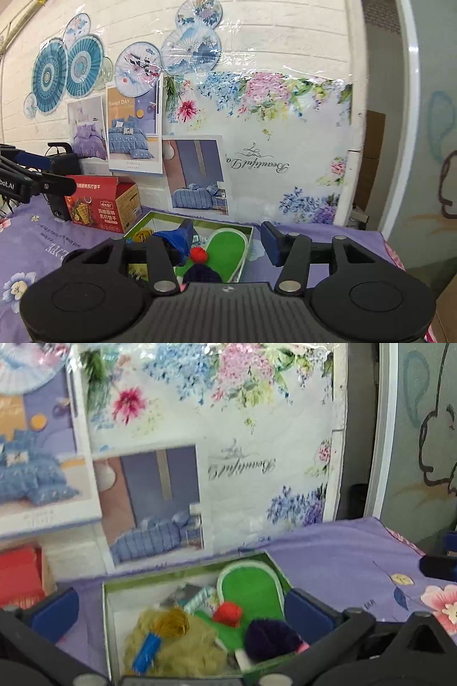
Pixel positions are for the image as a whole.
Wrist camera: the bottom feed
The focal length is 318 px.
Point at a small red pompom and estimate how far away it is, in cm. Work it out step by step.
Position in the image: (227, 612)
Opposite edges: (216, 609), (242, 618)
Apparent span = sqrt((242 - 216)^2 + (618 - 609)^2) = 28 px
Real span: about 3.9 cm
Distance from the camera = focal length * real span / apparent span = 318 * 3.9 / 28 = 44.3 cm
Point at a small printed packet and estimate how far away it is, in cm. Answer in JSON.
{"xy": [197, 600], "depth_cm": 47.2}
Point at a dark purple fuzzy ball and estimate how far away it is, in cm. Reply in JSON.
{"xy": [272, 636], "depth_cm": 37.4}
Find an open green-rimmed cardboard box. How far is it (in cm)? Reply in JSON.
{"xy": [106, 613], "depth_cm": 45.1}
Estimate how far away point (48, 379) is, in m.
0.409
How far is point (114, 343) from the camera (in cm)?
42.1
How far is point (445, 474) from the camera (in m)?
0.856
